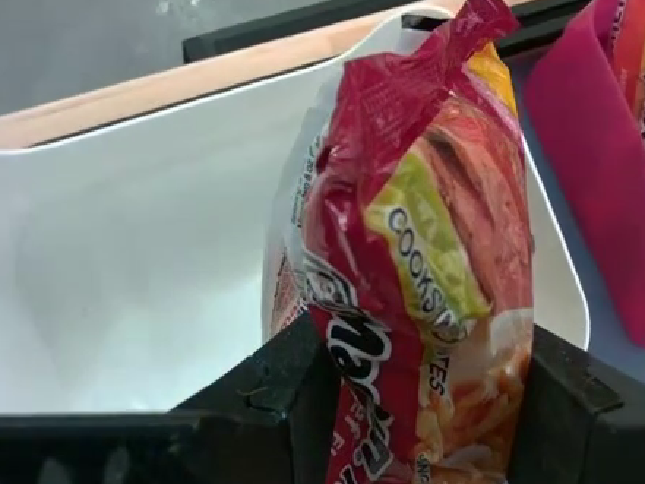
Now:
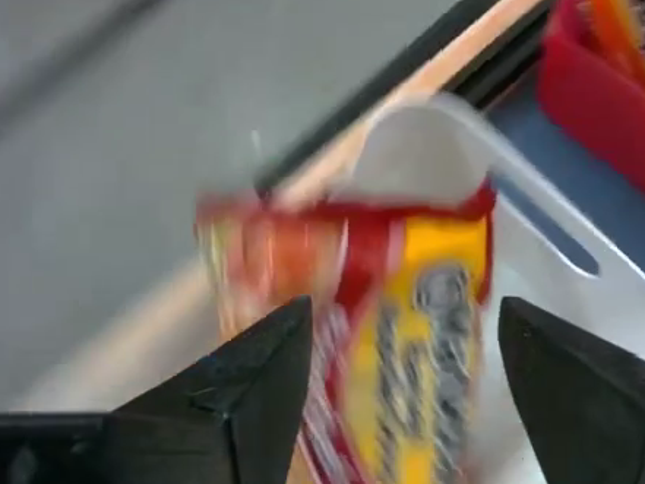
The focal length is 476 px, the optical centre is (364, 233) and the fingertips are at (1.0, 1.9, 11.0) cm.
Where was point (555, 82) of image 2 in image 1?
[552, 71]
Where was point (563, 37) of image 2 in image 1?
[590, 30]
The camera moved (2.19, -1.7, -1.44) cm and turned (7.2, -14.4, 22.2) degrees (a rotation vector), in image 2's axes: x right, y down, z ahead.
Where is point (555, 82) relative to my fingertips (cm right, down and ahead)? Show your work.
Same point in image 1: (552, 71)
Lens distortion: small
Corrected for the turn = (552, 71) rotated by (-7.2, 14.4, -22.2) degrees = (618, 32)
Disparity in x = 618 - 555 = 63 px
Pixels from centre = 618 - 364 = 254 px
Depth = (focal length × move right - pixels from centre × move ahead) / disparity = (476 × 2.19 - 254 × (-1.44)) / 63 = (1042.44 - (-365.76)) / 63 = 1408.2 / 63 = 22.4 cm
Right of the camera = (x - centre x) × depth / focal length = (555 - 364) × 22.4 / 476 = 9.0 cm
Down from the camera = (y - centre y) × depth / focal length = (82 - 233) × 22.4 / 476 = -7.1 cm
Offset = (right, down, depth) - fingertips = (9.0, -7.1, 22.4) - (1.0, 1.9, 11.0) = (8.0, -9.0, 11.4) cm
Would the fingertips close on that exact spot? no
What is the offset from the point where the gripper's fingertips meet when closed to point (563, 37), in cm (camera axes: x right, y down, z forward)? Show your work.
Same point in image 1: (590, 30)
Lens distortion: small
Corrected for the turn = (590, 30) rotated by (-7.2, 14.4, -22.2) degrees = (640, -25)
Disparity in x = 640 - 563 = 77 px
Pixels from centre = 640 - 364 = 276 px
Depth = (focal length × move right - pixels from centre × move ahead) / disparity = (476 × 2.19 - 276 × (-1.44)) / 77 = (1042.44 - (-397.44)) / 77 = 1439.88 / 77 = 18.7 cm
Right of the camera = (x - centre x) × depth / focal length = (563 - 364) × 18.7 / 476 = 7.8 cm
Down from the camera = (y - centre y) × depth / focal length = (37 - 233) × 18.7 / 476 = -7.7 cm
Offset = (right, down, depth) - fingertips = (7.8, -7.7, 18.7) - (1.0, 1.9, 11.0) = (6.8, -9.6, 7.7) cm
Would the fingertips close on that exact spot? no
